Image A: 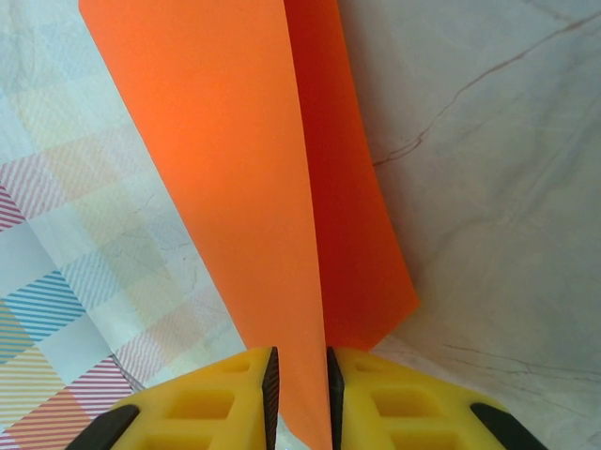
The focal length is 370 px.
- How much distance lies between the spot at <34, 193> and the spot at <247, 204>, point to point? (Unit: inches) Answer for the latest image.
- Straight line: 13.7 in.
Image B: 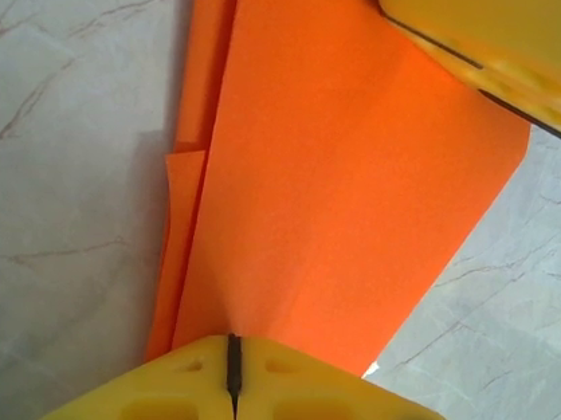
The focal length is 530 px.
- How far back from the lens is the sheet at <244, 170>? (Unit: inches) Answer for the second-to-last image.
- Around 3.9 in.
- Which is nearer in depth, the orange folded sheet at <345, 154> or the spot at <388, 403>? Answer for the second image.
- That's the spot at <388, 403>.
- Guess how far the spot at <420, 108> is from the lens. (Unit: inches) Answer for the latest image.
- I'd say 4.4 in.
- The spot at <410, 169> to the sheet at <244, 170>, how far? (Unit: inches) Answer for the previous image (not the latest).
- Around 1.8 in.
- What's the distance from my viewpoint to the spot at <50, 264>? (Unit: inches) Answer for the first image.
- The camera is 22.7 in from the spot at <50, 264>.
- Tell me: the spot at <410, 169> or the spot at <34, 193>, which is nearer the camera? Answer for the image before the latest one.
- I'd say the spot at <410, 169>.
